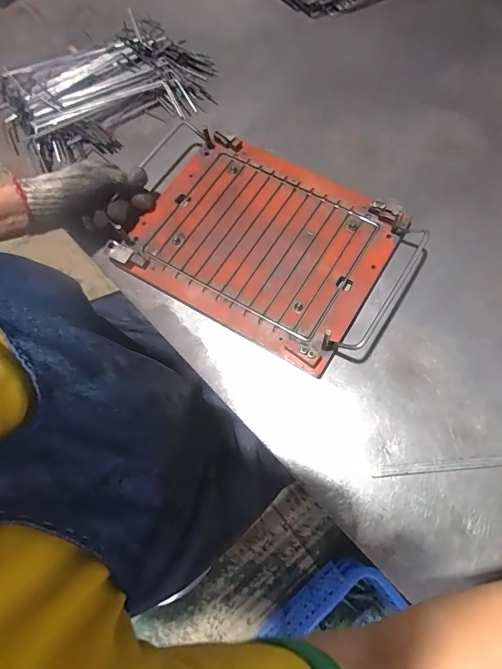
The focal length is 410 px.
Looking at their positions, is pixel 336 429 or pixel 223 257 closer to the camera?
pixel 336 429

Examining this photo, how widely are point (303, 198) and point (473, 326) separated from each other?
0.27m

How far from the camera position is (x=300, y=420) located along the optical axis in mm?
449

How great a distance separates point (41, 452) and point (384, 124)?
0.61 metres

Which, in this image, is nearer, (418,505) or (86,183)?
(418,505)

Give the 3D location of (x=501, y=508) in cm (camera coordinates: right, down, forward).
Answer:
(25.4, 17.6, 38.9)

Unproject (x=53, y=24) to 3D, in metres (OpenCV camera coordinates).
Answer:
(-0.344, -0.544, 0.757)

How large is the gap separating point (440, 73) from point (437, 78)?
1.5 centimetres

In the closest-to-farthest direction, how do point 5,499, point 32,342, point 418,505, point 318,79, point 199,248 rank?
point 5,499 < point 32,342 < point 418,505 < point 199,248 < point 318,79

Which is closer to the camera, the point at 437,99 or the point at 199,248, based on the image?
the point at 199,248

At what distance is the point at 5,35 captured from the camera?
2.433ft

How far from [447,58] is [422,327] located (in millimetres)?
511

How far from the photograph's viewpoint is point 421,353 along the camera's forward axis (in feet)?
1.50

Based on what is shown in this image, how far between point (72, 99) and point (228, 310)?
0.44m

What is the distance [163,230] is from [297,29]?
1.510ft

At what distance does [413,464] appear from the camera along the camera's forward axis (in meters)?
0.40

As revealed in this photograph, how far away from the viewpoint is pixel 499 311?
46.5cm

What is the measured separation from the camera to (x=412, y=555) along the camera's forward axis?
0.38 metres

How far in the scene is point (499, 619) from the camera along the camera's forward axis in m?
0.23

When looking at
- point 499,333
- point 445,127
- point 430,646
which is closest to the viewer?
point 430,646

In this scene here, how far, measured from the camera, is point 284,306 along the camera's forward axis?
484mm

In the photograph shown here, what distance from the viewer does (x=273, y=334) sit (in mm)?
472

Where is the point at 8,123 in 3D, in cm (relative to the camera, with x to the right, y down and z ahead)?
(-36.4, -31.8, 65.5)
